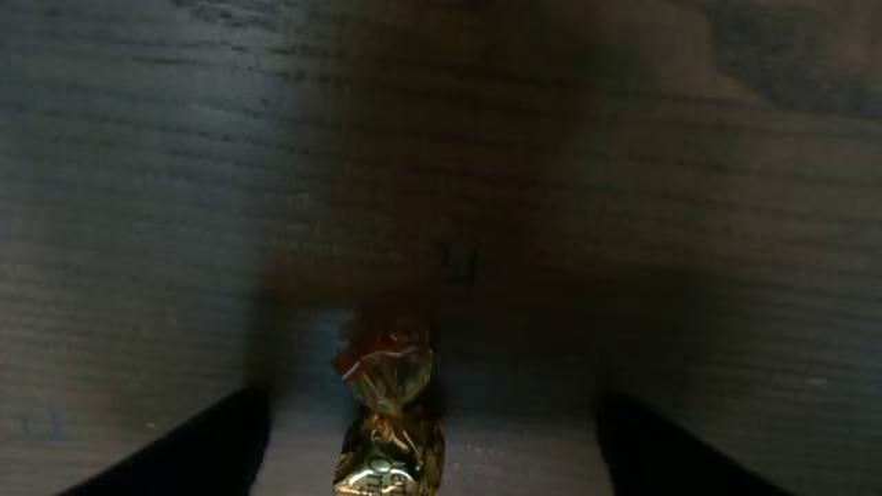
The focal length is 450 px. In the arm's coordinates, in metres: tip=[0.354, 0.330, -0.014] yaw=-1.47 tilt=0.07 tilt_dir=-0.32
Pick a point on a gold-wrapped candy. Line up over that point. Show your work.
Gold-wrapped candy: pixel (390, 463)
Going straight down, the gripper lands at: (439, 390)
Gap right in the image ~ -0.009 m
Gap up in the image ~ 0.001 m
Image right, in the arm's axes = (cos(yaw), sin(yaw)) = (cos(-1.47), sin(-1.47)) = (0.101, -0.995)
Image up, in the arm's axes = (-sin(yaw), cos(yaw)) = (0.995, 0.101)
Move = gap right * image right + gap up * image up = -0.009 * (0.101, -0.995) + 0.001 * (0.995, 0.101) = (0.000, 0.009) m
New position = tip + move = (0.354, 0.330) + (0.000, 0.009) = (0.354, 0.339) m
Distance to move = sqrt(0.000**2 + 0.009**2) = 0.009 m
Lined up before moving (within 0.02 m)? 0.009 < 0.02, so yes
